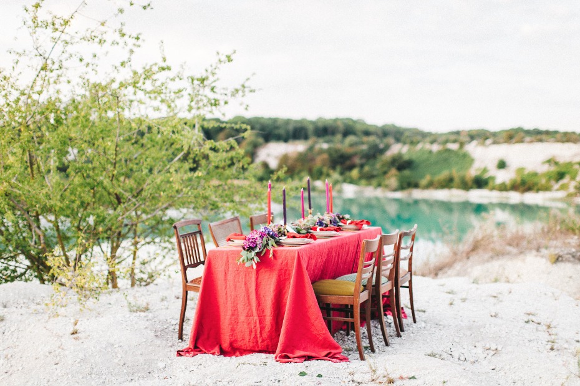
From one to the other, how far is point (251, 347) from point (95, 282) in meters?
1.51

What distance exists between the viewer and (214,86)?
20.3 ft

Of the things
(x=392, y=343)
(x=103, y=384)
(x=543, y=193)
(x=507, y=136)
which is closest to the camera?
(x=103, y=384)

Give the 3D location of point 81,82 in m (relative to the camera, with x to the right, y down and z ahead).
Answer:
(-2.21, -1.18, 5.86)

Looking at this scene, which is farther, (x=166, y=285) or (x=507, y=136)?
(x=507, y=136)

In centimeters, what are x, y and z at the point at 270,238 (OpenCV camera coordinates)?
(-14, 33, 396)

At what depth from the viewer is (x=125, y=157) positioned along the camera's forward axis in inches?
255

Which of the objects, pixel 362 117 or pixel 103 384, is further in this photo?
pixel 362 117

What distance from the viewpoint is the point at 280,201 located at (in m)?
7.12

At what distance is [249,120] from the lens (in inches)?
1304

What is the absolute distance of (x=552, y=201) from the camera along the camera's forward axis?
24.8 m

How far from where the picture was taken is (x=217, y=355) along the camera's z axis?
4.03 metres

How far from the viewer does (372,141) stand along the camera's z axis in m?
34.3

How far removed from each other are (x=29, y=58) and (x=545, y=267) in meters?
6.87

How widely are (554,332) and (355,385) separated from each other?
2.43 meters

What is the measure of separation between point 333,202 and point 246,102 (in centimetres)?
1935

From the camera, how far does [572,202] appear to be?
12.0 m

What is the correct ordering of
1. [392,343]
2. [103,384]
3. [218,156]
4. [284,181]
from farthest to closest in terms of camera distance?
1. [284,181]
2. [218,156]
3. [392,343]
4. [103,384]

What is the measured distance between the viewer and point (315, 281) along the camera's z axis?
423 cm

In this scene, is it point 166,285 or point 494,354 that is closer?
point 494,354

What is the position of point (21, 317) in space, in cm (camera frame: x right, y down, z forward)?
(-231, 107, 475)

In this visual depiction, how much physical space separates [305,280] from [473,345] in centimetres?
162

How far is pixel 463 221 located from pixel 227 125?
15231mm
